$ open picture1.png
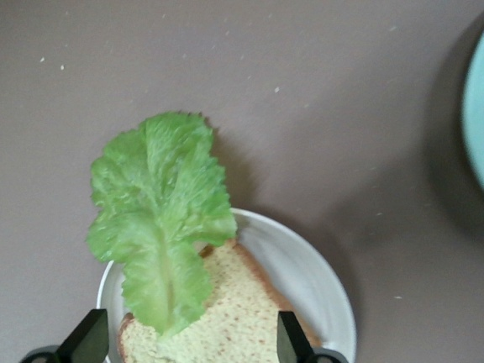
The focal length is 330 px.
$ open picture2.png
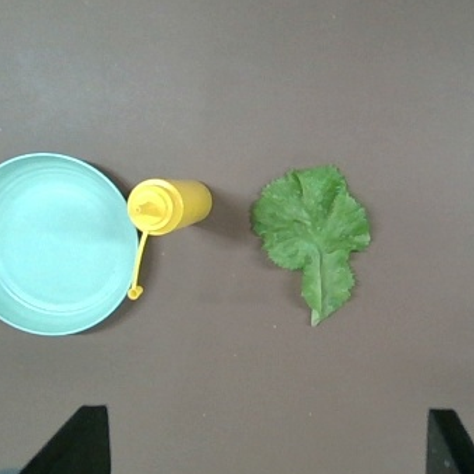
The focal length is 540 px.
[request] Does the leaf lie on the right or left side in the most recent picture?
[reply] Right
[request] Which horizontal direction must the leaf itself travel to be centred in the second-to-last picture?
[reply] Right
